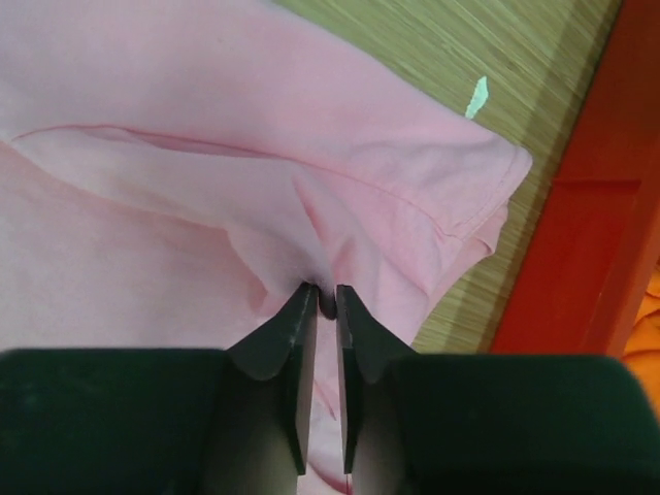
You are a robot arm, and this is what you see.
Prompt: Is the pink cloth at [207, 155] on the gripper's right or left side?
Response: For the pink cloth at [207, 155], it's left.

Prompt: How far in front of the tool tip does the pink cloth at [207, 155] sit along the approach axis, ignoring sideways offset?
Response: Roughly 0.047 m ahead of the tips.

